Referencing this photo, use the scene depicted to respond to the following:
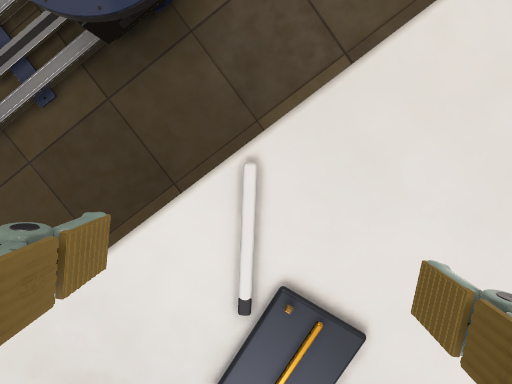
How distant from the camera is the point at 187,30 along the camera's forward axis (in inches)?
39.22

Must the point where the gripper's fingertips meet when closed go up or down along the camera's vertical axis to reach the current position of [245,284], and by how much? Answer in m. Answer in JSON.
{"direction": "down", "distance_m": 0.048}

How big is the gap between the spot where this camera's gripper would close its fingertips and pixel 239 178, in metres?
0.141

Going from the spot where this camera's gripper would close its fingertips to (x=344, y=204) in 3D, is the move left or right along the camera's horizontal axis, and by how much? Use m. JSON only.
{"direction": "right", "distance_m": 0.081}

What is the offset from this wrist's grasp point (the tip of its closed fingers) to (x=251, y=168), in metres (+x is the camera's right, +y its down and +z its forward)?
(-0.008, -0.063, 0.118)

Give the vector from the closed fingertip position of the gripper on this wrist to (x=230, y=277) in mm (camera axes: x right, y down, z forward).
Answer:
(-29, 43, 141)

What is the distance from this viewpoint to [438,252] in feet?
1.079

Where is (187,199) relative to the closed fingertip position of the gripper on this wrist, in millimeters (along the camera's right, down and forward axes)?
(-69, -34, 132)

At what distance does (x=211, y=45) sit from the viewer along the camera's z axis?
39.36 inches

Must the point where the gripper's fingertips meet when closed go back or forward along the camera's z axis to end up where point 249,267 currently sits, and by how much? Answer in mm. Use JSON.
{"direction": "forward", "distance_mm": 130}

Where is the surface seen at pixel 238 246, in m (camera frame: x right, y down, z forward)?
(-0.017, 0.053, 0.333)

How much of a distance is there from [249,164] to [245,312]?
14.3 centimetres

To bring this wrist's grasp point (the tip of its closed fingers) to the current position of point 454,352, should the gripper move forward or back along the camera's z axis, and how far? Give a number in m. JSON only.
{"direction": "back", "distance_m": 0.040}

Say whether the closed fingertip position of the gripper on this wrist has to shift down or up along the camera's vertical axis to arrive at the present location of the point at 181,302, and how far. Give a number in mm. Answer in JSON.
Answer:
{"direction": "down", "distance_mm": 69}

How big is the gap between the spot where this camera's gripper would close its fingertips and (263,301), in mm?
159

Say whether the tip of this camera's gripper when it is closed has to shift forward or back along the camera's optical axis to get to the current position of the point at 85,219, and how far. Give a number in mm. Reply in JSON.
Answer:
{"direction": "back", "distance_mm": 23}

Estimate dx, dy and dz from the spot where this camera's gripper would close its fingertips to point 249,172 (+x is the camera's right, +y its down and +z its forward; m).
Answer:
(-0.010, -0.059, 0.119)

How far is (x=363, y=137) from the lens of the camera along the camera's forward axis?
0.317 m
